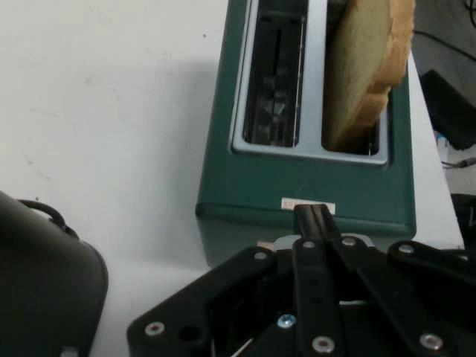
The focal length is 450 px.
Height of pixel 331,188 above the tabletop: 163 millimetres.
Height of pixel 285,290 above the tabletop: 255 millimetres.
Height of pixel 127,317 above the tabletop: 0 millimetres.
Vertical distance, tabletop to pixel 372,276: 280 millimetres.
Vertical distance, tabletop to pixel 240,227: 148 millimetres.
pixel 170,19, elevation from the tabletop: 0 millimetres.
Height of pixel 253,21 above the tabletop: 159 millimetres.
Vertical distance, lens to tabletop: 401 millimetres.
